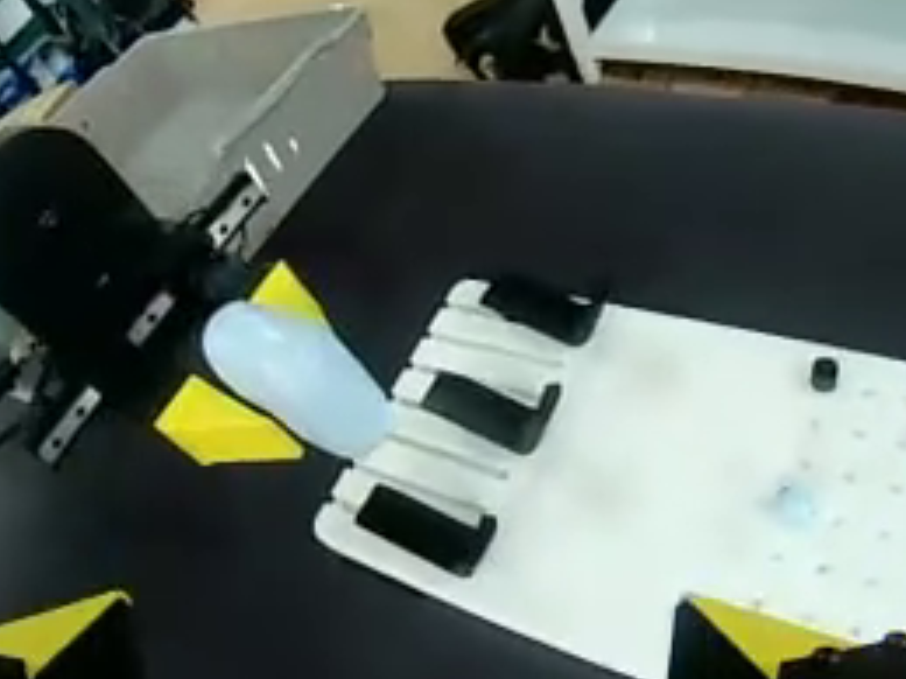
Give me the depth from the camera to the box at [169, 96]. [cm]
71.9 cm

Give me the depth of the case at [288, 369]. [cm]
18.9 cm

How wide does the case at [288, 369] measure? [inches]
1.1 in

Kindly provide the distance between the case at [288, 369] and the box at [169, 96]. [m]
0.642 m

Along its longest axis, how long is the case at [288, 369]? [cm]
5.7 cm

